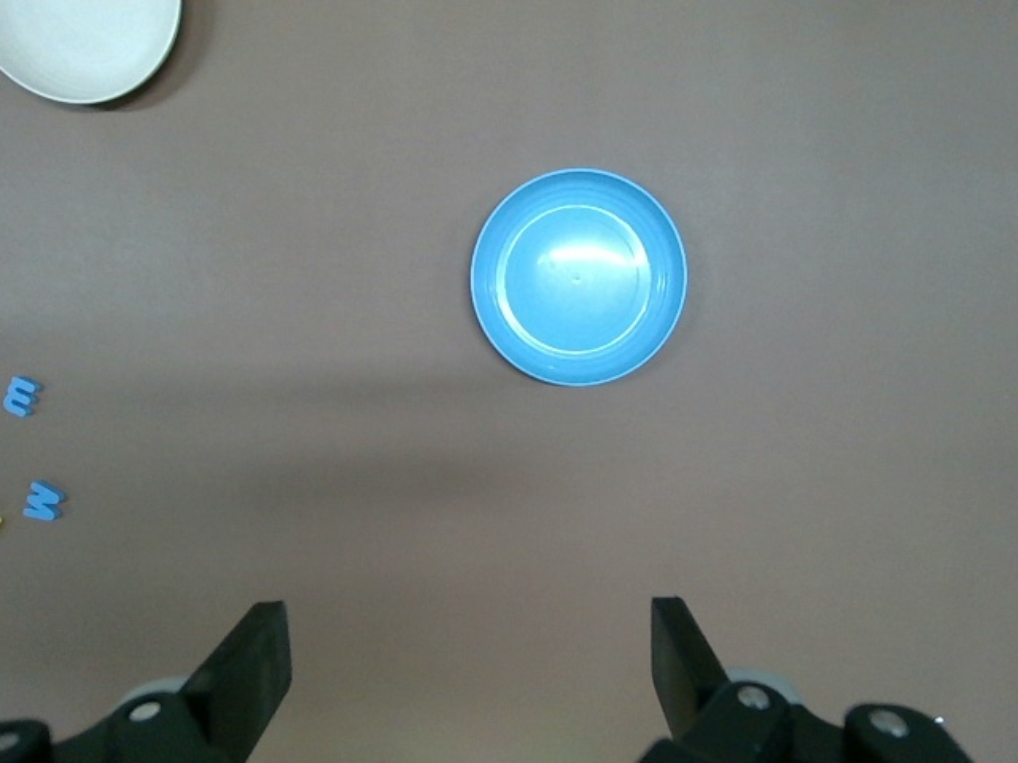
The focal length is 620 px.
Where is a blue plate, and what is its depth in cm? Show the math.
Pixel: (578, 274)
Endpoints: (578, 169), (578, 385)
Size in pixels = 385 - 169 = 216 px
Real size ≈ 19.5 cm
Depth = focal length * real size / size in pixels = 620 * 19.5 / 216 = 56.0 cm
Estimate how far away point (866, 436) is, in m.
0.595
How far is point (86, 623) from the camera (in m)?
0.650
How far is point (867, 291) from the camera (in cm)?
57.4
